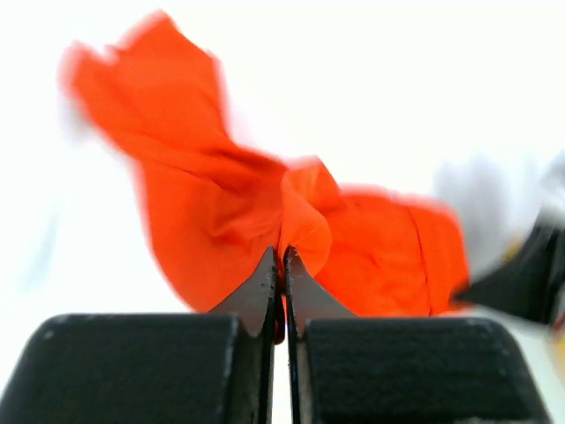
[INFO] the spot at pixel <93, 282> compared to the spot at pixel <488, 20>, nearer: The spot at pixel <93, 282>
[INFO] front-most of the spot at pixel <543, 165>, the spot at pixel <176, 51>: The spot at pixel <176, 51>
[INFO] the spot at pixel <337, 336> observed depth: 3.4 centimeters
